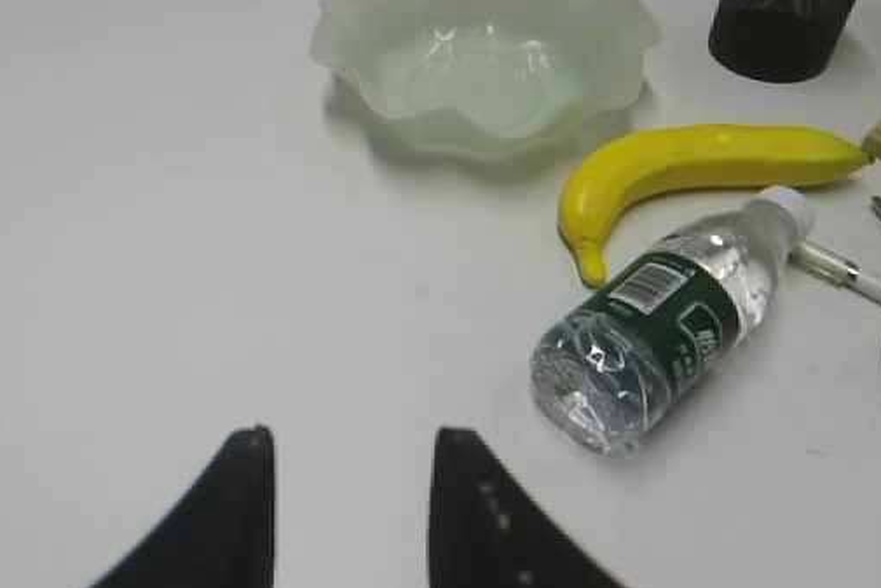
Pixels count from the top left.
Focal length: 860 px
- lateral correction for the banana near (642, 164): right
- end effector to the banana near (642, 164) axial: 37 centimeters
